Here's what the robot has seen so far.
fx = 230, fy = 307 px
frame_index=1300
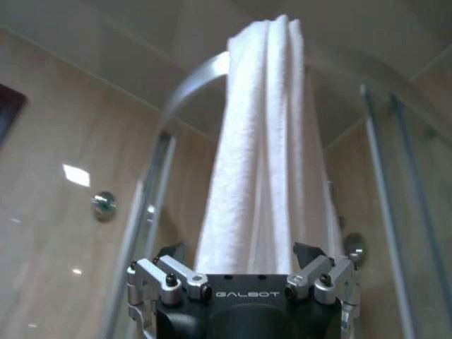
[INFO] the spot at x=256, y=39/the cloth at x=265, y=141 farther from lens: the spot at x=256, y=39
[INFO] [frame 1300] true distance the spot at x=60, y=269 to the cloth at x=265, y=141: 34.7 inches
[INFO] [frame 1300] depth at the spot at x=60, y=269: 33.0 inches
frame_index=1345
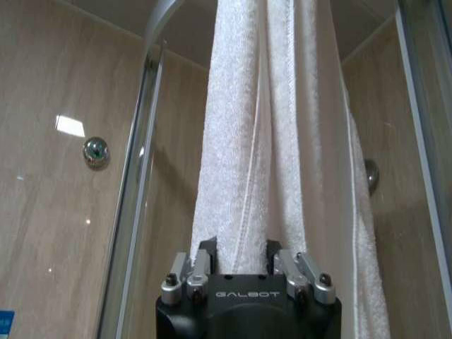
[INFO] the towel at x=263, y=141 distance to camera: 7.9 inches
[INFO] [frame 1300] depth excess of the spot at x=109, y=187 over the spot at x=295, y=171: 25.7 inches
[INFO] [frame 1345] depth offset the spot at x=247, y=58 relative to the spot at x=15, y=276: -20.8 inches
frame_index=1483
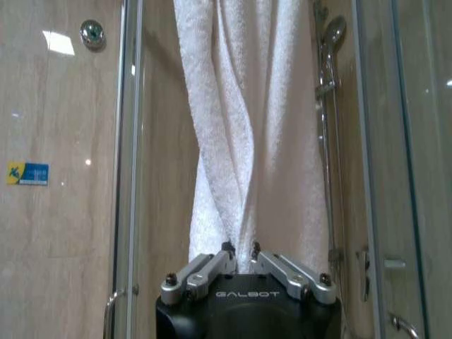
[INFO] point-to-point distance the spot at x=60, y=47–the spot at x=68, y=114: 8.4 inches
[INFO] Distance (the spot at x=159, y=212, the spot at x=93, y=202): 10.0 inches
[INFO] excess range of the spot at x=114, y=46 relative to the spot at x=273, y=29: 30.9 inches
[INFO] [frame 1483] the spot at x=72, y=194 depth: 35.4 inches
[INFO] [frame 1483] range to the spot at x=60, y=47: 37.1 inches
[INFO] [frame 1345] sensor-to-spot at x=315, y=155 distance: 9.2 inches
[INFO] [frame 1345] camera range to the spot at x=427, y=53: 15.5 inches
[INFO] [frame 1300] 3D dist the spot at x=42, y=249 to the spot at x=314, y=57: 40.0 inches
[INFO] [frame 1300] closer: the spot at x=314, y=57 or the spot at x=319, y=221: the spot at x=319, y=221
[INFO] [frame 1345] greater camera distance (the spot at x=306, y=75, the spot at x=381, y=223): the spot at x=381, y=223
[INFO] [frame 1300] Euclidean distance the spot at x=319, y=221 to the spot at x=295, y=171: 2.7 inches
